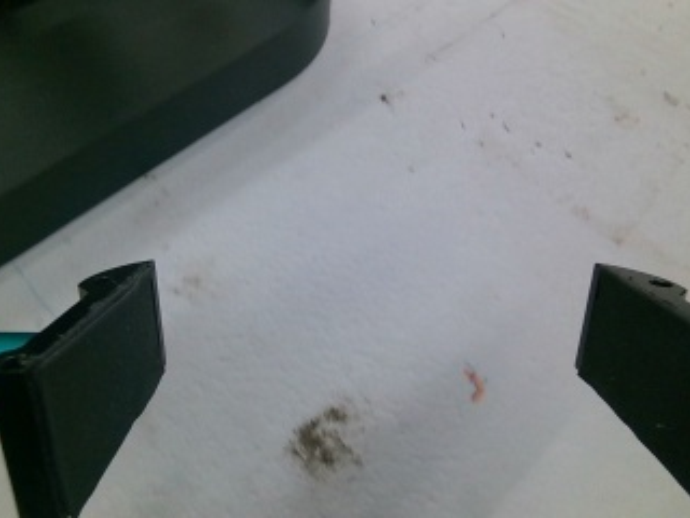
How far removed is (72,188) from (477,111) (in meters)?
0.181

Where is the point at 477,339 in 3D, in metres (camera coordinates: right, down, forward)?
(0.048, 0.029, 0.173)

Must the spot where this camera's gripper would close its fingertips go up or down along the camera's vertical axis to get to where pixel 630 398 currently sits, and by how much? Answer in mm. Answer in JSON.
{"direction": "down", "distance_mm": 18}

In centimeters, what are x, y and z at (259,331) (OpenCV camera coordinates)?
(-3.1, 2.6, 16.8)

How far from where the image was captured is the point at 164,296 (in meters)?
0.171

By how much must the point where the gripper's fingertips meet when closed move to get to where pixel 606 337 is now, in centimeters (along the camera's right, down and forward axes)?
(4.6, 0.8, -2.2)

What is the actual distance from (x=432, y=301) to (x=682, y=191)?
13.1 centimetres

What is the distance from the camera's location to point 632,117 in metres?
0.234

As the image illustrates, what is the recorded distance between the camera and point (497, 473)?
0.499 feet

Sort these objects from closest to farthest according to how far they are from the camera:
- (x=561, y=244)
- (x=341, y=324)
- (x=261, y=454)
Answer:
(x=261, y=454), (x=341, y=324), (x=561, y=244)

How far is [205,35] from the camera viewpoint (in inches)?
9.32

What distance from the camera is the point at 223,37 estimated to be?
0.237 m

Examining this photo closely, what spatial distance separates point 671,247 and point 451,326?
10.4cm

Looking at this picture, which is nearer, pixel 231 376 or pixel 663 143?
pixel 231 376

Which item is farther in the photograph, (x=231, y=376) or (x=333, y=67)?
(x=333, y=67)

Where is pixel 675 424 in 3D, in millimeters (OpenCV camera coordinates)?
(52, 26, 76)

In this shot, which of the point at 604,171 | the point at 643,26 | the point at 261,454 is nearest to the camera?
the point at 261,454

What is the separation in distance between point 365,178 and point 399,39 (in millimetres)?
95

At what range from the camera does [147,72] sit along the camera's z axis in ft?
0.728

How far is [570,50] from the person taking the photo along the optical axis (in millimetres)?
255

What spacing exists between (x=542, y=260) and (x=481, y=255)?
24 mm

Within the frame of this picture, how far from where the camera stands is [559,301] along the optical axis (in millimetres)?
183

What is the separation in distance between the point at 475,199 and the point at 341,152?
0.062 metres

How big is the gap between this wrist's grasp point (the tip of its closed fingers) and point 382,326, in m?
0.062

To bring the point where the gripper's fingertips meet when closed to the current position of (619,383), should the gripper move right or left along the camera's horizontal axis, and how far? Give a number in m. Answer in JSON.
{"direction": "right", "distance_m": 0.047}

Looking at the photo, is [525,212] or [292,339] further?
[525,212]

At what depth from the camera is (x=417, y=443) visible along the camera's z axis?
0.154 m
